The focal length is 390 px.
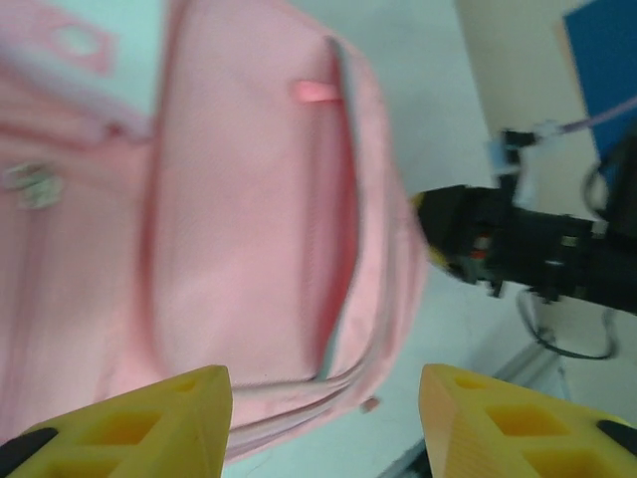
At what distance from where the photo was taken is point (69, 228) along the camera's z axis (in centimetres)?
16.5

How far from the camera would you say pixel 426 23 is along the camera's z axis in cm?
58.5

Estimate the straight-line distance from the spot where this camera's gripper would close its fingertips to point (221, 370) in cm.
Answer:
2.5

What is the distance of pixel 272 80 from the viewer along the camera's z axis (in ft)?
0.77

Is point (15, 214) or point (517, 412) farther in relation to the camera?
point (15, 214)

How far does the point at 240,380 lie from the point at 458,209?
0.20m

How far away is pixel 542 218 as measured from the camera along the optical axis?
0.28 meters

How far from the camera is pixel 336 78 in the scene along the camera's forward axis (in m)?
0.25

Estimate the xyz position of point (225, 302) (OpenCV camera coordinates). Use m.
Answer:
(-0.046, 0.032, 0.194)

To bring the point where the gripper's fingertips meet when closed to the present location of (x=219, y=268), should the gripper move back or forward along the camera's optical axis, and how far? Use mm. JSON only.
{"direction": "forward", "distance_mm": 101}

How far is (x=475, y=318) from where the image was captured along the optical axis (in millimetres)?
537

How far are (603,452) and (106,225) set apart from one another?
0.603 feet

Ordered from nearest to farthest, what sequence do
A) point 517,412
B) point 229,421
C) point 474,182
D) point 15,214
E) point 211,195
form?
point 517,412, point 229,421, point 15,214, point 211,195, point 474,182

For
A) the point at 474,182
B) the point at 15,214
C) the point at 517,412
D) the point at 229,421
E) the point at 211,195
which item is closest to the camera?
the point at 517,412

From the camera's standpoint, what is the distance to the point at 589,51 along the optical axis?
0.57m

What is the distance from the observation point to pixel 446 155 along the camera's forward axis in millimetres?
560

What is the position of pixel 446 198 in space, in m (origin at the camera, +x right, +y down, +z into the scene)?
(0.101, -0.031, 0.309)

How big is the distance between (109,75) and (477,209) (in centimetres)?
24.6

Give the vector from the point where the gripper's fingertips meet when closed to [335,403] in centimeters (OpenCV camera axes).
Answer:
(0.9, 6.8, 14.8)

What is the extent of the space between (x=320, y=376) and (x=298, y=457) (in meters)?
0.16

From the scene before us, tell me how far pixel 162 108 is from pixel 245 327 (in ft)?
0.38

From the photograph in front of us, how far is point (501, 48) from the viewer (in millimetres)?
656

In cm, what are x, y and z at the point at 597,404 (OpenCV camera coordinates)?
(46.7, 27.9, 65.0)

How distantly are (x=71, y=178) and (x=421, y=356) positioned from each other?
0.40 metres

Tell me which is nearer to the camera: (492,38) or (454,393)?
(454,393)

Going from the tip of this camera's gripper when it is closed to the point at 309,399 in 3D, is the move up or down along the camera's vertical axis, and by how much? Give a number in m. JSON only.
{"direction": "down", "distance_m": 0.059}

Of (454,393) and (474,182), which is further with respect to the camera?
(474,182)
